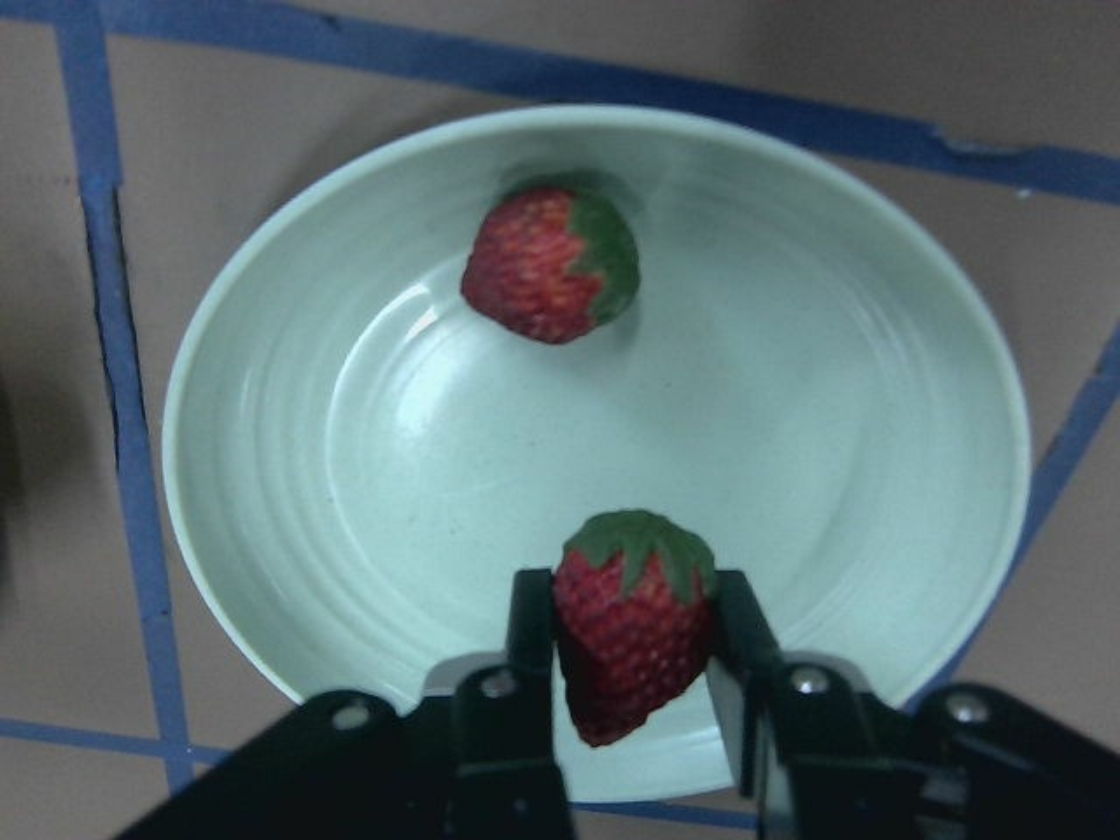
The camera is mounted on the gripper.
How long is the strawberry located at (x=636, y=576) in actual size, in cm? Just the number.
3.5
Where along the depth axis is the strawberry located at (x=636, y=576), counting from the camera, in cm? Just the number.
12.8
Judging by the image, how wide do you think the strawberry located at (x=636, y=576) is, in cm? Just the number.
2.5
